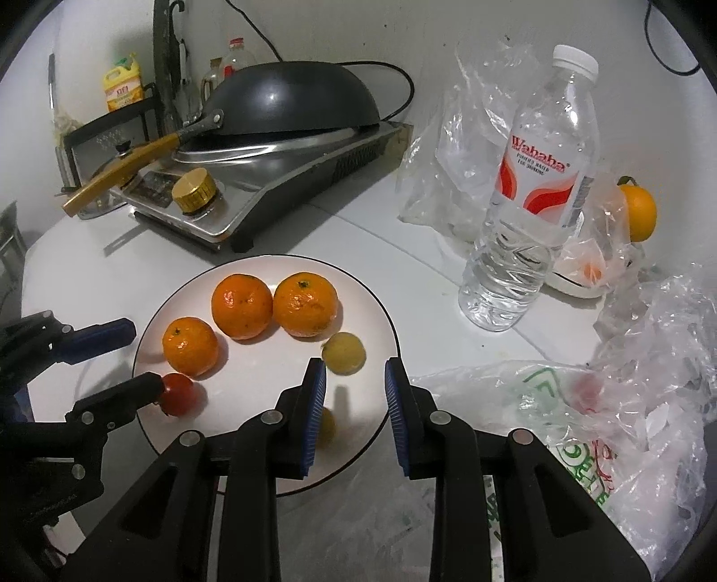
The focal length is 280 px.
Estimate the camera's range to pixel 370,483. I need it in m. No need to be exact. 0.13m
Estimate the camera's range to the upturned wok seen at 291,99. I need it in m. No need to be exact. 0.28m
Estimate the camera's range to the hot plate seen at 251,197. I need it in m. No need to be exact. 0.20m
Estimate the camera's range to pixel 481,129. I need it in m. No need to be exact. 0.19m
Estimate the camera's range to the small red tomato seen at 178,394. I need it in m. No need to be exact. 0.13m
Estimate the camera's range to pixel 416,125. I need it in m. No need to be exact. 0.45m
